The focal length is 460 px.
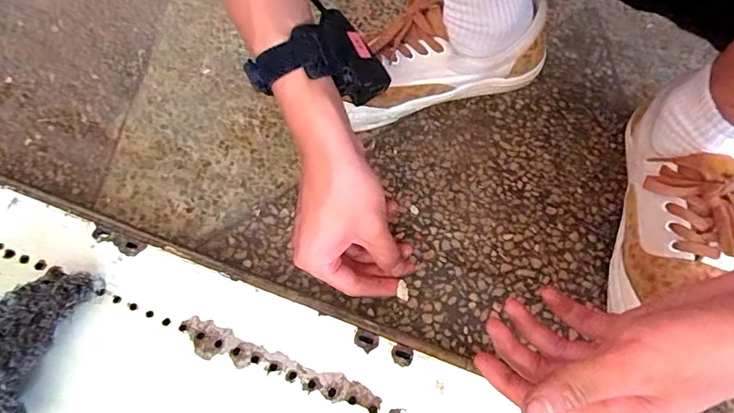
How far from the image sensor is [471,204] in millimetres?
432

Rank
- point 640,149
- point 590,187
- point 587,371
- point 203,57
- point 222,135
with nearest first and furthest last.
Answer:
point 587,371 < point 640,149 < point 590,187 < point 222,135 < point 203,57

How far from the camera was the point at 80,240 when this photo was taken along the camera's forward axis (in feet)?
1.348

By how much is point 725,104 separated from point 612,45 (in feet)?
0.851

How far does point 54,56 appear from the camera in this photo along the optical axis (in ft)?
1.867

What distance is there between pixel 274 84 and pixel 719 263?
0.342 meters

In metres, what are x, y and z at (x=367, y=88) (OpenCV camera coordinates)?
(0.001, -0.091, 0.363)

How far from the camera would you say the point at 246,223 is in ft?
1.439

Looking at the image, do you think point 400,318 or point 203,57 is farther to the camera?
point 203,57

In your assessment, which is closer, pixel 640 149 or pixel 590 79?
pixel 640 149

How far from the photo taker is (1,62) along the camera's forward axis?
0.575 metres

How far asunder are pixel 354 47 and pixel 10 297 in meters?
0.311

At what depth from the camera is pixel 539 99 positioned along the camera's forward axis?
49.4 cm

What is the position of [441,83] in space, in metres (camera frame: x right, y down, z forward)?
(0.073, -0.120, 0.455)

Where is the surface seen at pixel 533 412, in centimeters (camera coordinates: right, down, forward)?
(8.1, 10.0, 21.8)

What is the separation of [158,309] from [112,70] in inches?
12.82

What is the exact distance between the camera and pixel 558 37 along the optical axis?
532 millimetres

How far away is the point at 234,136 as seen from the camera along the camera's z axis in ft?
1.611

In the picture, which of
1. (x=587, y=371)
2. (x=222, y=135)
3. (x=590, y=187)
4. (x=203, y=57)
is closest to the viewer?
(x=587, y=371)

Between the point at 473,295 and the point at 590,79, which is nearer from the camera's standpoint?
the point at 473,295

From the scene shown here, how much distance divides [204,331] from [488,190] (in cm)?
27.7

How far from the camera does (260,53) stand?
1.026 feet

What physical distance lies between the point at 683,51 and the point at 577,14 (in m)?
0.126
